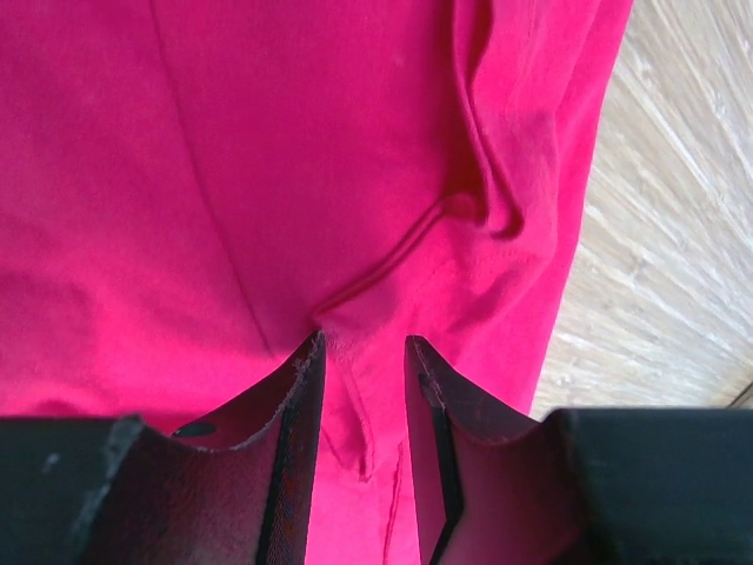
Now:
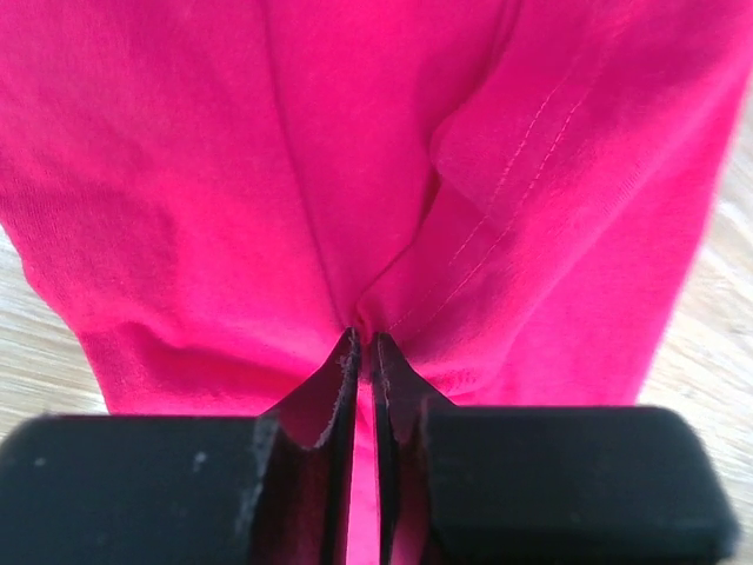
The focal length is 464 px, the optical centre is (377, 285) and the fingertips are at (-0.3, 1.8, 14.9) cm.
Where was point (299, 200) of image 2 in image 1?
[229, 265]
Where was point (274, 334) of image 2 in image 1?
[205, 387]
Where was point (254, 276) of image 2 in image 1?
[185, 337]
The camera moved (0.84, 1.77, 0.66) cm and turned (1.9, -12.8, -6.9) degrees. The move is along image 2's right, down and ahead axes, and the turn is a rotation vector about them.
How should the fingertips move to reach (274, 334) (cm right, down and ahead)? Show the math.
Match in image 1: (205, 387)
Lens distortion: small
Without the rotation = (205, 387) rotated by (-1.9, 12.8, 6.9) degrees = (303, 383)
Shift in y = 383 - 334 = 49 px
Pixels from centre = 383 - 285 = 98 px
Depth = (focal length × move down - pixels from centre × move ahead) / shift = (464 × 1.77 - 98 × 0.66) / 49 = (821.28 - 64.68) / 49 = 756.6 / 49 = 15.4 cm
Right of the camera = (x - centre x) × depth / focal length = (274 - 377) × 15.4 / 464 = -3.4 cm
Down from the camera = (y - centre y) × depth / focal length = (334 - 285) × 15.4 / 464 = 1.6 cm
From the fingertips = (right, down, depth) - fingertips = (-3.4, 1.6, 15.4) - (-0.3, 1.8, 14.9) = (-3.1, -0.2, 0.5) cm
Between the fingers? maybe
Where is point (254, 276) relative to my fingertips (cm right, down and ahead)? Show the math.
Match in image 1: (185, 337)
Lens distortion: small
Without the rotation = (185, 337) rotated by (-1.9, 12.8, 6.9) degrees = (292, 333)
Shift in y = 333 - 276 = 57 px
Pixels from centre = 333 - 285 = 48 px
Depth = (focal length × move down - pixels from centre × move ahead) / shift = (464 × 1.77 - 48 × 0.66) / 57 = (821.28 - 31.68) / 57 = 789.6 / 57 = 13.9 cm
Right of the camera = (x - centre x) × depth / focal length = (254 - 377) × 13.9 / 464 = -3.7 cm
Down from the camera = (y - centre y) × depth / focal length = (276 - 285) × 13.9 / 464 = -0.3 cm
From the fingertips = (right, down, depth) - fingertips = (-3.7, -0.3, 13.9) - (-0.3, 1.8, 14.9) = (-3.4, -2.1, -1.0) cm
Between the fingers? no
